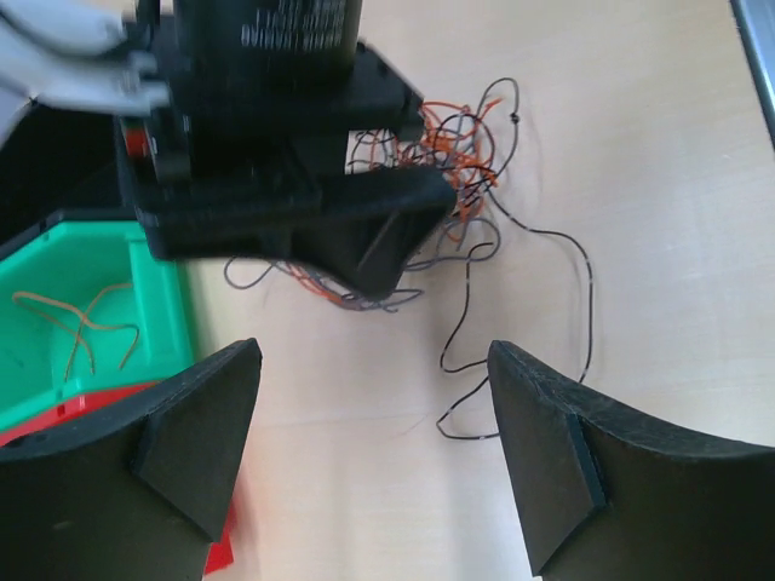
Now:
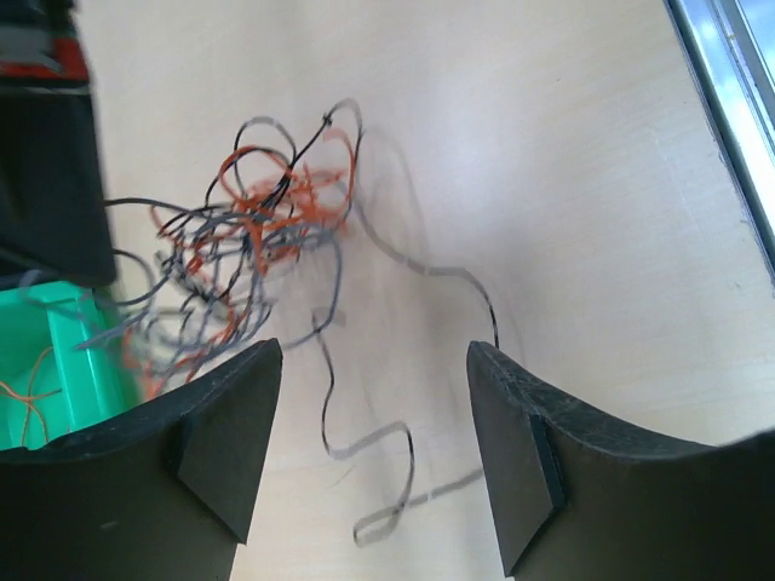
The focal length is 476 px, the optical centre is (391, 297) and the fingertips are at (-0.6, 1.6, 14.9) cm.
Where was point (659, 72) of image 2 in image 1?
[736, 111]
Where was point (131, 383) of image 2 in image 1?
[200, 313]
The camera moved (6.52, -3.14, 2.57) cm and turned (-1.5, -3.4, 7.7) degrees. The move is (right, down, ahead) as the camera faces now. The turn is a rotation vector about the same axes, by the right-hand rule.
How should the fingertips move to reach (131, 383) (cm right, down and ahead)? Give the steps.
Match in image 1: (200, 313)
Lens distortion: small
Without the rotation = (200, 313) rotated by (1.5, 3.4, -7.7) degrees = (235, 323)
Shift in x = 235 - 131 = 104 px
Pixels from centre = 235 - 391 = -156 px
Depth = (focal length · move right - pixels from centre · move ahead) / shift = (476 · 6.52 - (-156) · 2.57) / 104 = (3103.52 - (-400.92)) / 104 = 3504.44 / 104 = 33.7 cm
Right of the camera ≈ -18.6 cm
Down from the camera ≈ 6.2 cm
Offset = (right, down, depth) - fingertips = (-18.6, 6.2, 33.7) - (-0.6, 1.6, 14.9) = (-18.0, 4.6, 18.8) cm
Between the fingers? no
